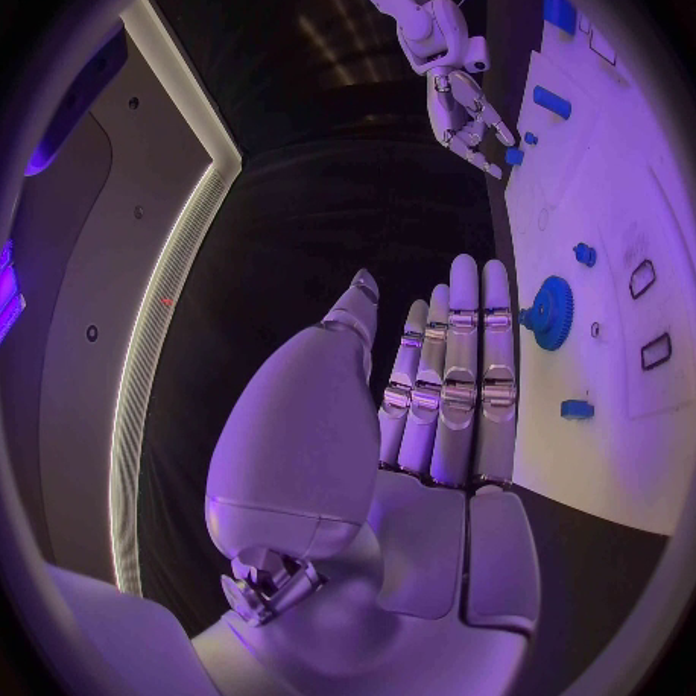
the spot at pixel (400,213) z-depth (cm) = 66.8
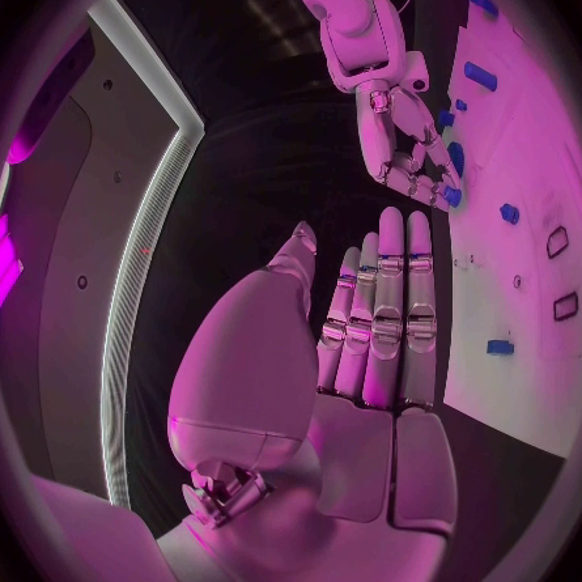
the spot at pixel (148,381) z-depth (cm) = 80.6
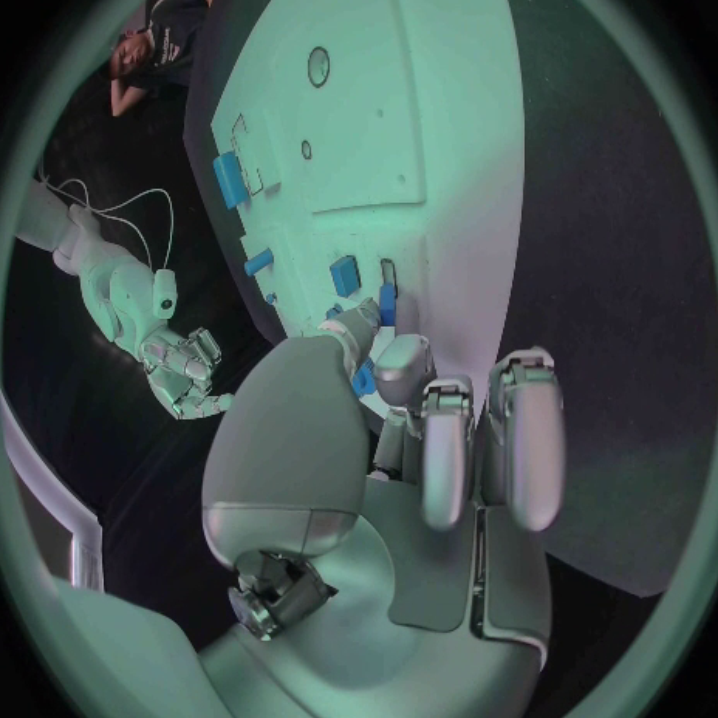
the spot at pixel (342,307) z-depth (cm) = 22.0
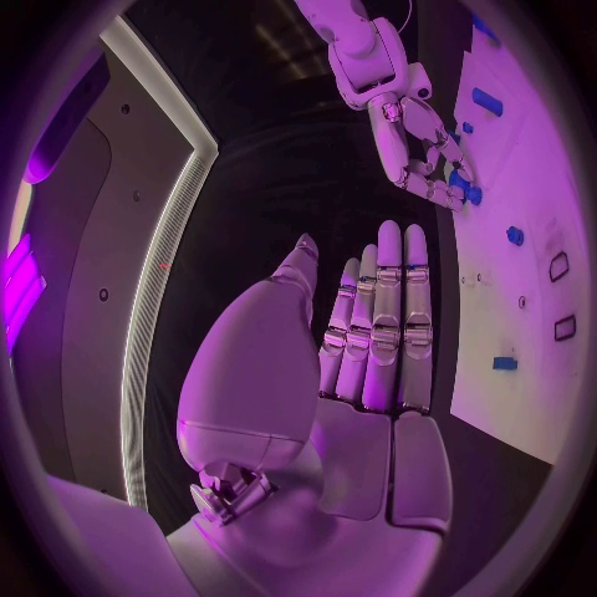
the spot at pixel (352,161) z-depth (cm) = 66.2
